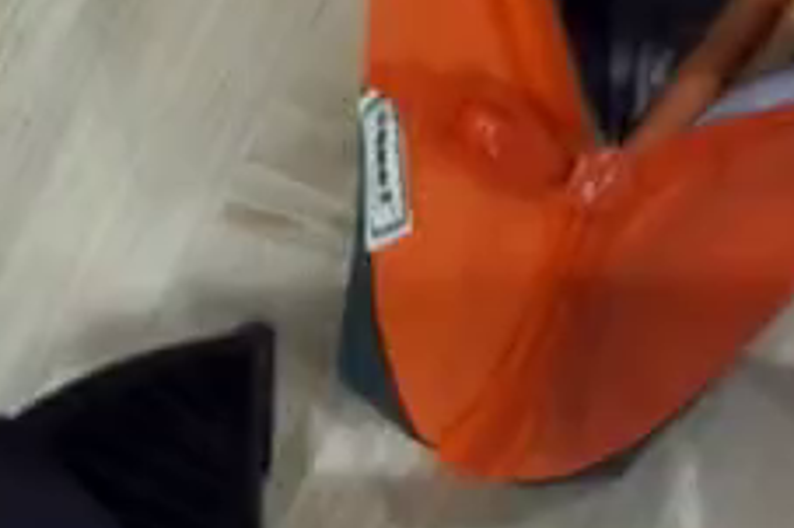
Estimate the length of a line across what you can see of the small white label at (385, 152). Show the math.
Actual span ~ 3.2 cm
Edge pixels: (384, 95), (388, 242)
Span in pixels = sqrt((388 - 384)**2 + (242 - 95)**2) = 147 px
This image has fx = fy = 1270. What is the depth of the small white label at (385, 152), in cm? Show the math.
Depth = focal length * actual span / span in pixels = 1270 * 3.2 / 147 = 27.6 cm
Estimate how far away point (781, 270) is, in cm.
27.3
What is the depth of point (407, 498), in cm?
32.8
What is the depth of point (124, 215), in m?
0.343
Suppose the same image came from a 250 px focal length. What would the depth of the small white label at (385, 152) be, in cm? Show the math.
Depth = focal length * actual span / span in pixels = 250 * 3.2 / 147 = 5.4 cm
